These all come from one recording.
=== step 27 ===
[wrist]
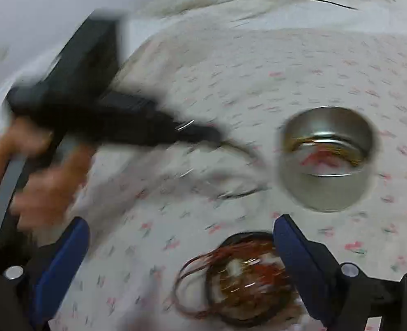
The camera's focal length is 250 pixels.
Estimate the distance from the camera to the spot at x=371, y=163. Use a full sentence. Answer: The spot at x=371, y=163 has a depth from the camera of 18 cm.
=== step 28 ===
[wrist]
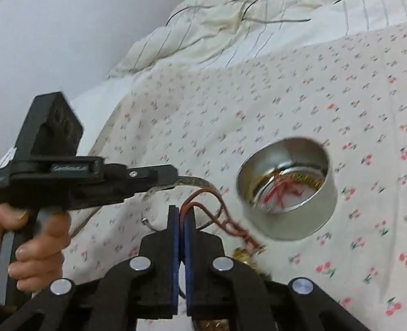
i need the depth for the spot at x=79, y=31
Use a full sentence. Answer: Measured from the camera, the spot at x=79, y=31 is 76 cm away.
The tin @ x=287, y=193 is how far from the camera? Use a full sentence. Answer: Seen from the camera, the tin @ x=287, y=193 lies at a depth of 26 cm.
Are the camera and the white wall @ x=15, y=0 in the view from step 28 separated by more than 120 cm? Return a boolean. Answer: False
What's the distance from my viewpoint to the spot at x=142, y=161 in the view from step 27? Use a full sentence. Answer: As far as I can tell, the spot at x=142, y=161 in the view from step 27 is 36 cm from the camera.
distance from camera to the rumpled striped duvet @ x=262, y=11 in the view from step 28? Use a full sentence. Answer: Looking through the camera, the rumpled striped duvet @ x=262, y=11 in the view from step 28 is about 73 cm away.
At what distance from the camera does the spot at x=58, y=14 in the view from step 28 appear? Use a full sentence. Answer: The distance from the camera to the spot at x=58, y=14 in the view from step 28 is 70 cm.
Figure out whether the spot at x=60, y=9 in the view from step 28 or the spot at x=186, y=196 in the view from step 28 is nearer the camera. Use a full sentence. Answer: Between the spot at x=186, y=196 in the view from step 28 and the spot at x=60, y=9 in the view from step 28, the one more in the foreground is the spot at x=186, y=196 in the view from step 28.
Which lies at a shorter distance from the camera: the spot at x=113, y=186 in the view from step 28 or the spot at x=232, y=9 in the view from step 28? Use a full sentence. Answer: Of the spot at x=113, y=186 in the view from step 28 and the spot at x=232, y=9 in the view from step 28, the shallower in depth is the spot at x=113, y=186 in the view from step 28.
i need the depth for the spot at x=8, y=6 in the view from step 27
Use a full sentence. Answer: Relative to the camera, the spot at x=8, y=6 in the view from step 27 sits at a depth of 47 cm.
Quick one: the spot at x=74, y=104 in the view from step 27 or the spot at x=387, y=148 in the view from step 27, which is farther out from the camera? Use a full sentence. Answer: Of the spot at x=387, y=148 in the view from step 27 and the spot at x=74, y=104 in the view from step 27, the camera is farther from the spot at x=387, y=148 in the view from step 27.
